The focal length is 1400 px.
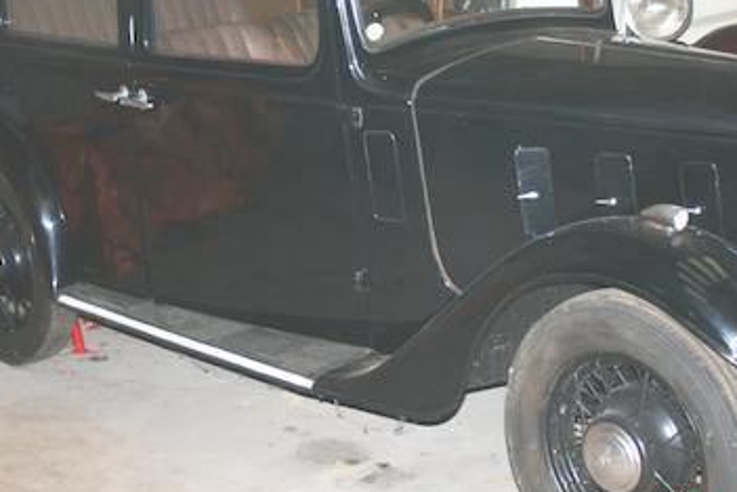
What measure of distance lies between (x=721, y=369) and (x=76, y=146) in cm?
229

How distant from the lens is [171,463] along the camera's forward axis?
4128 millimetres

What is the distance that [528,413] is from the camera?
3.34 m

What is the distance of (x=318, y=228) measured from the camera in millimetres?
3876

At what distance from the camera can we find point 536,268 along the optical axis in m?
3.22

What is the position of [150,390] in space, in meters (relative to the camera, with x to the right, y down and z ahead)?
(-0.71, 0.47, 4.67)

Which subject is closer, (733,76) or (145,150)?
(733,76)

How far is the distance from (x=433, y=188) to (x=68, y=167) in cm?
141

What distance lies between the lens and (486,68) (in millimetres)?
3602

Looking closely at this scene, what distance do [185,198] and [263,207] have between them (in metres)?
0.30

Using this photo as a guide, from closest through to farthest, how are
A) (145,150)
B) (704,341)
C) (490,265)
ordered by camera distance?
(704,341) → (490,265) → (145,150)

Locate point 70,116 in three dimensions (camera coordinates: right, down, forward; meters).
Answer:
(-0.93, -0.40, 4.42)

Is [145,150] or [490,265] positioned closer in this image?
[490,265]

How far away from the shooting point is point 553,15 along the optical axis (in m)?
4.03

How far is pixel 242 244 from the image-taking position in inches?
160

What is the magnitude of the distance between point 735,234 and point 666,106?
0.34m

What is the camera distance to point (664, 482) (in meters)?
3.15

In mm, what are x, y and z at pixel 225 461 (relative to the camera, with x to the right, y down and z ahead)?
(-414, 625, 4134)

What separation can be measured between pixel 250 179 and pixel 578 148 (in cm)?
103

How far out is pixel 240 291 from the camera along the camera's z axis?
4144 millimetres

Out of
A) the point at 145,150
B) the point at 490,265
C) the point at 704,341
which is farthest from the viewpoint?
the point at 145,150

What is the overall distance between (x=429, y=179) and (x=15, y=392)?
1.79 meters

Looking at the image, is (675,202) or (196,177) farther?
(196,177)
